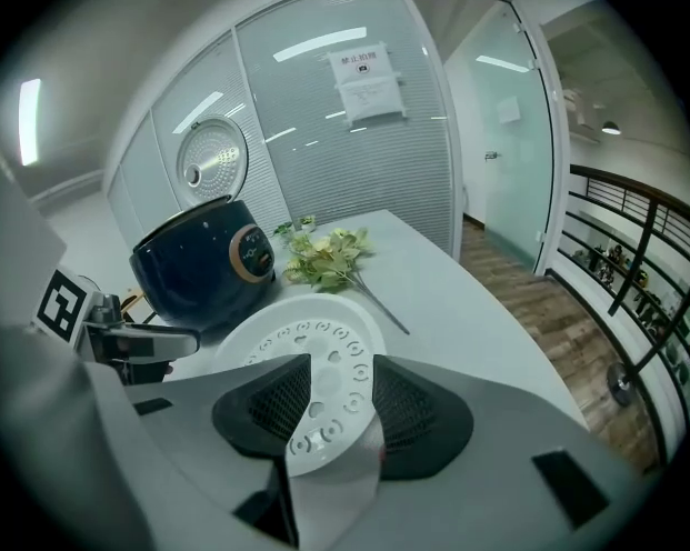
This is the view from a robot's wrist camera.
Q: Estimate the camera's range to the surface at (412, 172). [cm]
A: about 84.4 centimetres
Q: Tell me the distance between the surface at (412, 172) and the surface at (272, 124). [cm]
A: about 88.4 centimetres
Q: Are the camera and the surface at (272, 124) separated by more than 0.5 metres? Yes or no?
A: yes
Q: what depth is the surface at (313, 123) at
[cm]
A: about 74.0 centimetres
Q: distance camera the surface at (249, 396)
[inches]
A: about 2.1 inches
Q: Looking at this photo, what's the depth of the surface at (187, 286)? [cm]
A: about 19.6 centimetres
